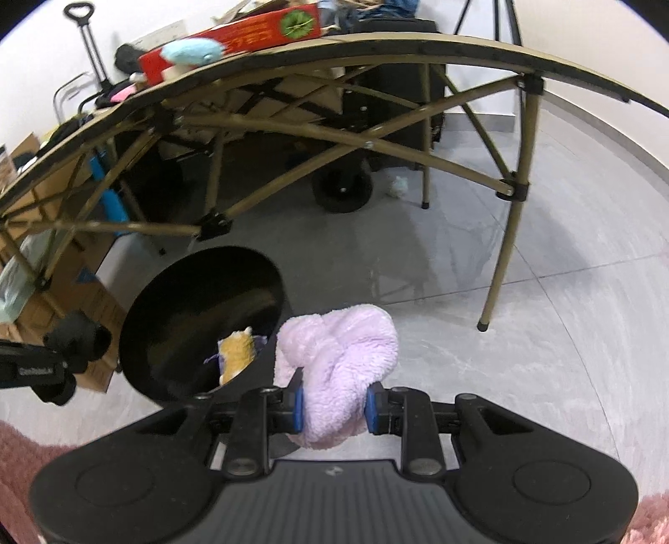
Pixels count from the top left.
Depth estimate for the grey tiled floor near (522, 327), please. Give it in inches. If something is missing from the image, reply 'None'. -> About 21.6 inches.
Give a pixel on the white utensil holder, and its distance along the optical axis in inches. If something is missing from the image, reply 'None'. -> None
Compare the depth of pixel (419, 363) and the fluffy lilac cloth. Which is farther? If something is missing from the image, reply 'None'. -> Pixel (419, 363).
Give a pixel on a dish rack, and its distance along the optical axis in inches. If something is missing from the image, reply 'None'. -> None
